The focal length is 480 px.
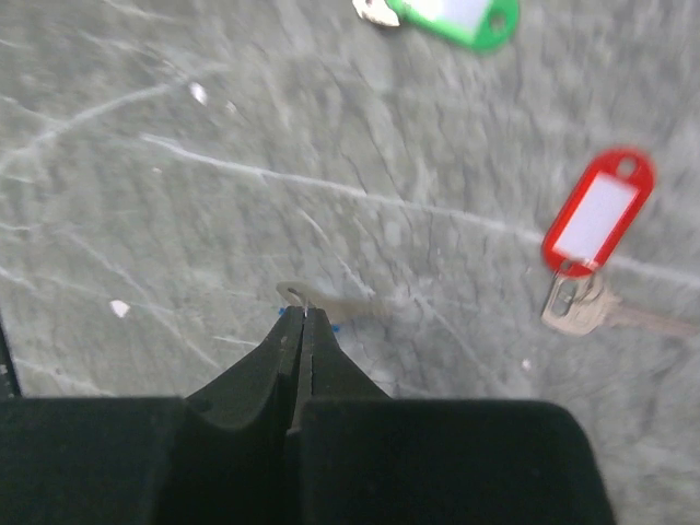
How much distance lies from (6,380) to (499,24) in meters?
0.286

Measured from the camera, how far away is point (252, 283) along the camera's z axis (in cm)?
20.5

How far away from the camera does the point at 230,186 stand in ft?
0.650

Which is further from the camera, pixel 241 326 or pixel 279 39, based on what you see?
pixel 241 326

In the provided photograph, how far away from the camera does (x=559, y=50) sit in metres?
0.168

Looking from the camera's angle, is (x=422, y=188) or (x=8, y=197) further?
(x=8, y=197)

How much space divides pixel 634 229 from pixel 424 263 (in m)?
0.075

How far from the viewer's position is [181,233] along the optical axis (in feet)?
0.678

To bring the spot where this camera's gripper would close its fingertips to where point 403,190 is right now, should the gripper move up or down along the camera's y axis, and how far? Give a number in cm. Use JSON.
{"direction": "up", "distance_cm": 4.6}

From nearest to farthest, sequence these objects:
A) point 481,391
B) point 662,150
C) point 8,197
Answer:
point 662,150 → point 481,391 → point 8,197

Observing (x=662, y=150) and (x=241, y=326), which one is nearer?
(x=662, y=150)

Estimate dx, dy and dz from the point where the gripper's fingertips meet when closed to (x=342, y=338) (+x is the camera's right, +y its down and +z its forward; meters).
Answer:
(0.011, 0.014, 0.054)

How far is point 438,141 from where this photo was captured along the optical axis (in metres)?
0.181

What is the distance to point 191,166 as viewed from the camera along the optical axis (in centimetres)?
19.9

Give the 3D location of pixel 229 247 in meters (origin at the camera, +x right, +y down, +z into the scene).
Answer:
(-0.053, -0.006, 0.204)

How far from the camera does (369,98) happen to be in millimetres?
182

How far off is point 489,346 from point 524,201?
0.058 m

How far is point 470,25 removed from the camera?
6.59 inches

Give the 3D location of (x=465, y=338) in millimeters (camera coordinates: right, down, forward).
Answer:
(46, 31, 194)

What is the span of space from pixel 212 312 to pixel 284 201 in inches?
2.41

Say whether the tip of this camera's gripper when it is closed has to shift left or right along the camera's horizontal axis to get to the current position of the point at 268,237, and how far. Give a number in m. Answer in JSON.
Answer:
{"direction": "left", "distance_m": 0.020}

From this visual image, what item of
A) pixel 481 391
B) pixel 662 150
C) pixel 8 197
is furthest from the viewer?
pixel 8 197

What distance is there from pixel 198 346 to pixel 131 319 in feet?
0.117

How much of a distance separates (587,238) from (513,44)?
0.074 meters

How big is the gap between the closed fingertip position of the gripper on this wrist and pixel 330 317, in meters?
0.054

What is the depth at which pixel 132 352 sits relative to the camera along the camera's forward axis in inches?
8.80

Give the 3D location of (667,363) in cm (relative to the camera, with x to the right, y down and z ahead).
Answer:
(11.8, 3.8, 18.3)
